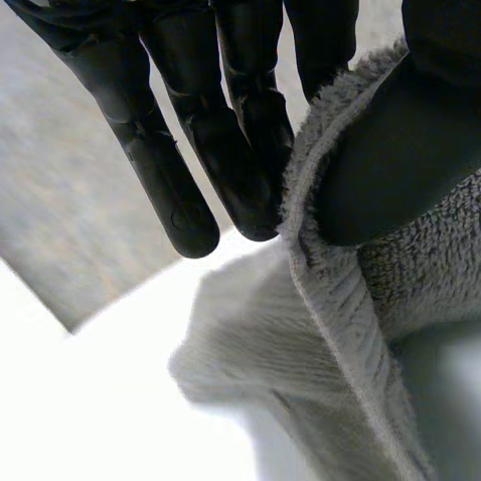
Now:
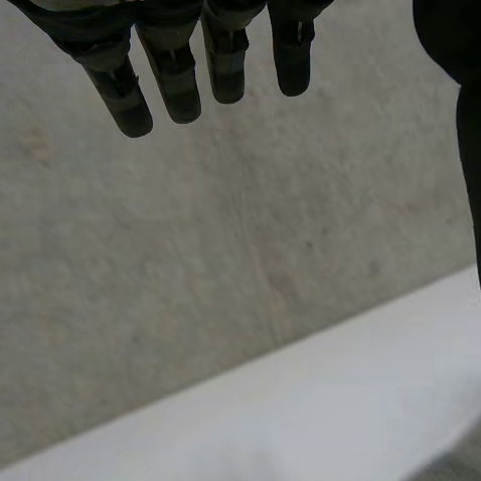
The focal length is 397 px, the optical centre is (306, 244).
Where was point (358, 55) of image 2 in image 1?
out of view
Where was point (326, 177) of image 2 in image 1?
out of view
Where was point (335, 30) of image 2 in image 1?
out of view
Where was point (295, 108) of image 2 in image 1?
out of view
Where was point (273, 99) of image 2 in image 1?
out of view
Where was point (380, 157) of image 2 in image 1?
out of view
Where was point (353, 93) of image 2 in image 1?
out of view
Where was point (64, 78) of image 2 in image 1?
out of view
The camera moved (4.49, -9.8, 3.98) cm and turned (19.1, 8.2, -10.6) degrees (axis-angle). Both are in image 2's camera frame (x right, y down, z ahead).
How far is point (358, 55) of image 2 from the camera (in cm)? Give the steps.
Same point in image 1: out of view, so can't triangulate
Depth by eye ~ 72.6 cm
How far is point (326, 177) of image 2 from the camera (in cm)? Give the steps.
Same point in image 1: out of view, so can't triangulate
Depth by eye ~ 70.2 cm
